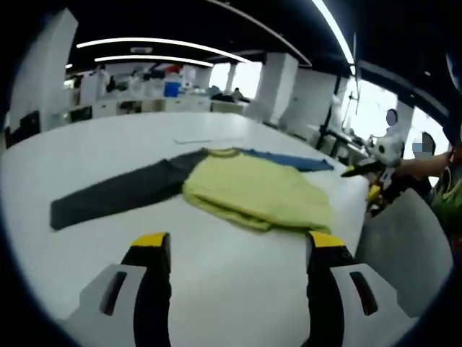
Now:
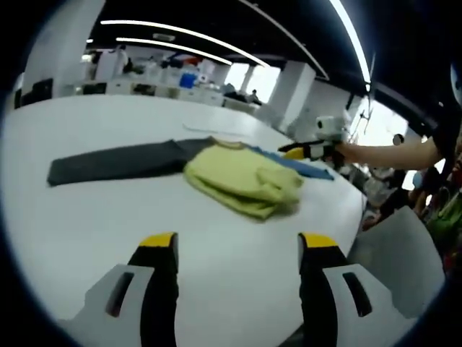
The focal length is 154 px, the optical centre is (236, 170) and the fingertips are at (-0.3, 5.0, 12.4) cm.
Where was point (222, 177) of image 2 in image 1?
[222, 191]
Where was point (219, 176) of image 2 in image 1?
[218, 190]
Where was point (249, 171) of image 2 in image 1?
[247, 179]
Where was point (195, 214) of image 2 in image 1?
[201, 235]
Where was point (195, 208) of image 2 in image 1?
[199, 229]
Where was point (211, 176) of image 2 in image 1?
[210, 192]
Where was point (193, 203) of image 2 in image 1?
[197, 224]
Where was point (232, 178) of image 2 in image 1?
[232, 190]
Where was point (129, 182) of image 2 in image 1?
[130, 213]
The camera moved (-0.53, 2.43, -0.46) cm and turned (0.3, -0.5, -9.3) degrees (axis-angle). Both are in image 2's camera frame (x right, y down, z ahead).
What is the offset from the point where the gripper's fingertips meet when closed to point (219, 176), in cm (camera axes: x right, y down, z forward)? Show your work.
In image 1: (218, 190)
Lens distortion: small
With the camera's turn undone = (218, 190) rotated by (-0.3, 0.5, 9.3) degrees = (216, 188)
Parallax in y = 188 - 176 = 12 px
Pixels from centre = 188 - 170 = 18 px
Depth = (focal length * move down - pixels from centre * move ahead) / parallax = (154 * 2.43 - 18 * (-0.46)) / 12 = (374.22 - (-8.28)) / 12 = 382.5 / 12 = 31.9 cm
Right of the camera = (x - centre x) * depth / focal length = (219 - 236) * 31.9 / 154 = -3.5 cm
Down from the camera = (y - centre y) * depth / focal length = (176 - 170) * 31.9 / 154 = 1.2 cm
From the fingertips = (right, down, depth) - fingertips = (-3.5, 1.2, 31.9) - (-0.3, 5.0, 12.4) = (-3.2, -3.8, 19.5) cm
Between the fingers? no
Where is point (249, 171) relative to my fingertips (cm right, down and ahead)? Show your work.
In image 1: (247, 179)
Lens distortion: too large to triangulate
Estimated depth ~ 37.6 cm
Right of the camera = (x - centre x) * depth / focal length = (249 - 236) * 37.6 / 154 = 3.2 cm
Down from the camera = (y - centre y) * depth / focal length = (171 - 170) * 37.6 / 154 = 0.2 cm
From the fingertips = (right, down, depth) - fingertips = (3.2, 0.2, 37.6) - (-0.3, 5.0, 12.4) = (3.5, -4.8, 25.2) cm
Between the fingers? no
